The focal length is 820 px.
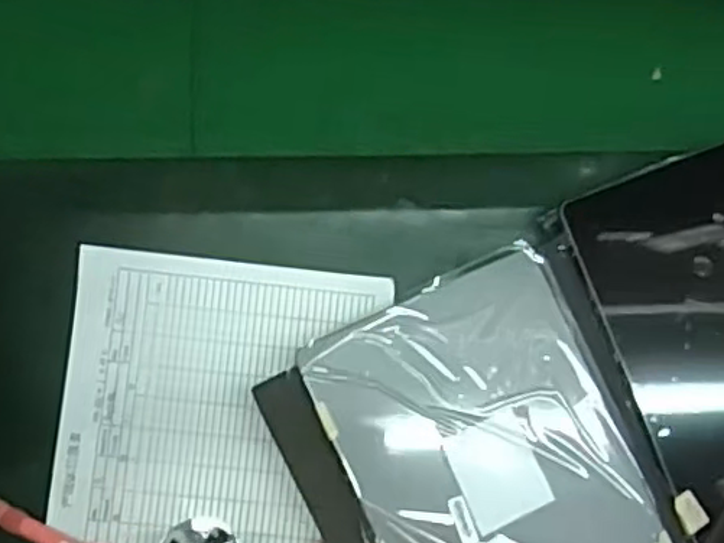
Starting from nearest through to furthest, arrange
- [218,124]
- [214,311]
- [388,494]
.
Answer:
1. [388,494]
2. [214,311]
3. [218,124]

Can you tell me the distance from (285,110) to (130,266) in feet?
1.01

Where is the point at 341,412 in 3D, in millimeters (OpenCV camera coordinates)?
(-12, 88, 503)

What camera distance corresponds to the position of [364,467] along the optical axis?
49.7cm

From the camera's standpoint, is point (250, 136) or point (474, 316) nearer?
point (474, 316)

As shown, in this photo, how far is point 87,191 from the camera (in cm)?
55.4

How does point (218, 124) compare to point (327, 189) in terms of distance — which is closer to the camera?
point (327, 189)

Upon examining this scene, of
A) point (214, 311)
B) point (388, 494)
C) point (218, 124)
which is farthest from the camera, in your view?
point (218, 124)

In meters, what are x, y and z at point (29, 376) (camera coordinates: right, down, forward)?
(-0.216, 0.071, 0.544)

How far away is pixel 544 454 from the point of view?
19.77 inches

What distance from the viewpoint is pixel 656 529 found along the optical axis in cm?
49.7

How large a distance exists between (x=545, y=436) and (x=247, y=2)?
0.50m

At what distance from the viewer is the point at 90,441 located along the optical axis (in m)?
0.54

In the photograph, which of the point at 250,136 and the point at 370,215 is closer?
the point at 370,215

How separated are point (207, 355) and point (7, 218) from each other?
0.493ft

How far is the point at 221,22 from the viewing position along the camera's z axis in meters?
0.79

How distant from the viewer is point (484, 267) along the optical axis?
1.718ft

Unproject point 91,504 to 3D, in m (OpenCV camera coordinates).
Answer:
(-0.176, 0.154, 0.535)

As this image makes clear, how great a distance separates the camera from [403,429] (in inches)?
19.78

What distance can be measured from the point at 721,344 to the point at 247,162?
0.63 meters

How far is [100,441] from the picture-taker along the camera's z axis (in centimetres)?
54.2

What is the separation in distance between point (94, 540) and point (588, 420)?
0.33 metres

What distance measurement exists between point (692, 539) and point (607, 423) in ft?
0.30
